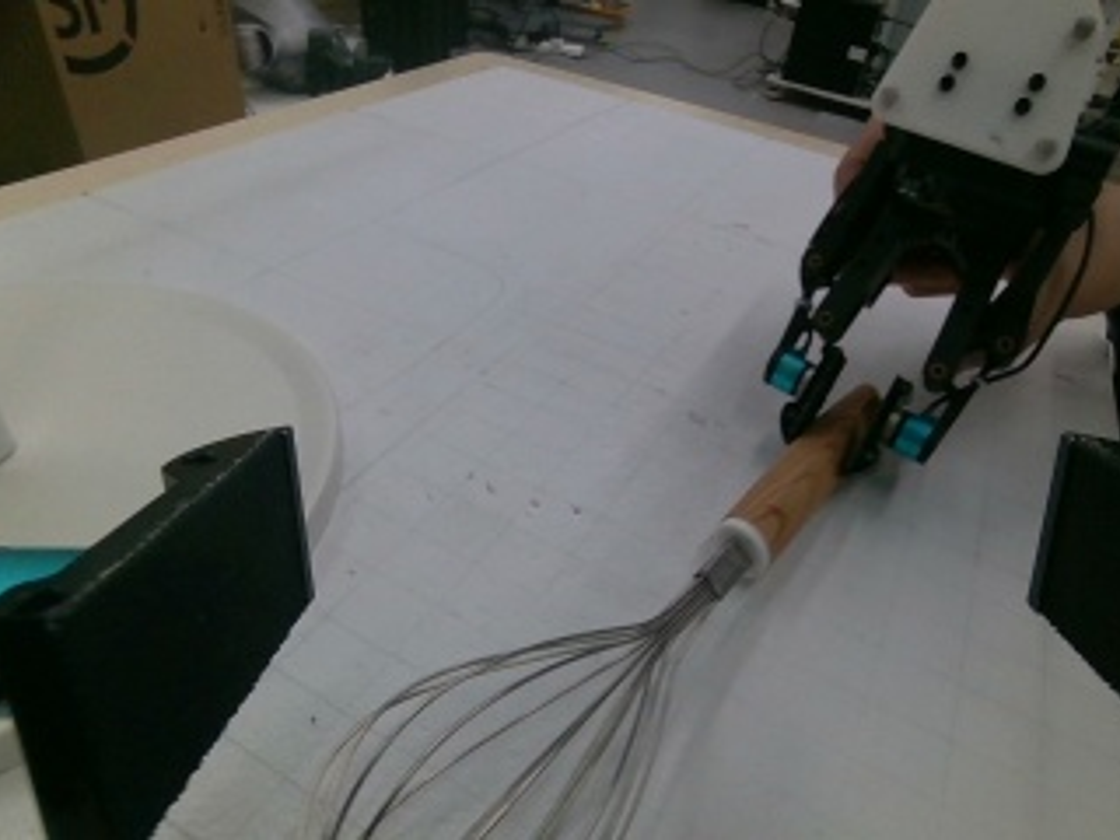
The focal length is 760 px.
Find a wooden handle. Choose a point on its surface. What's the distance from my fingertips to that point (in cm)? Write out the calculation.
Where the fingertips would meet: pixel (660, 470), depth ≈ 11.4 cm
Wooden handle: pixel (799, 481), depth ≈ 25.4 cm
Ahead = object depth − fingertip depth = 25.4 − 11.4 = 14.0 cm
Right of the fingertips ≈ 5.9 cm
Down from the fingertips ≈ 1.3 cm
Total distance = √(ahead² + right² + down²) = √(14.0² + 5.9² + 1.3²) = 15.2 cm
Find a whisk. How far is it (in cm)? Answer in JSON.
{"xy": [509, 743], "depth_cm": 19.1}
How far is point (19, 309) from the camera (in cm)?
28.6
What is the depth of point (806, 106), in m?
3.461
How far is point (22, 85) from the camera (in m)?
1.492
